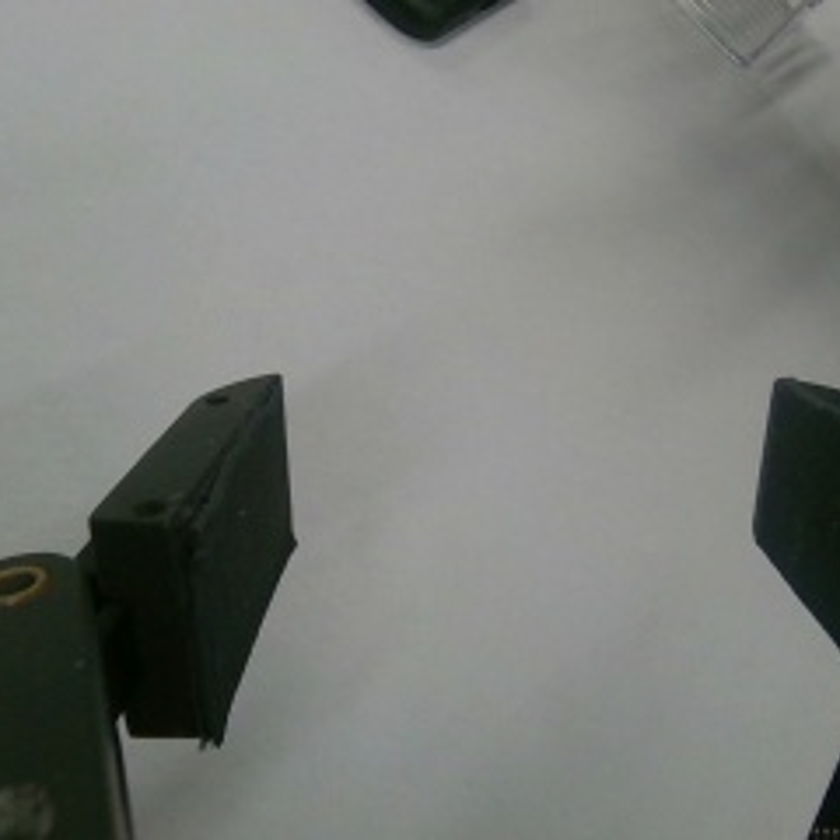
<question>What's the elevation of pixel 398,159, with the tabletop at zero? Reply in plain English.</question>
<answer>It's 0.000 m up.</answer>
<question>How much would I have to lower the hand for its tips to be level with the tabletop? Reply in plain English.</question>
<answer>The tips are 0.063 m up.</answer>
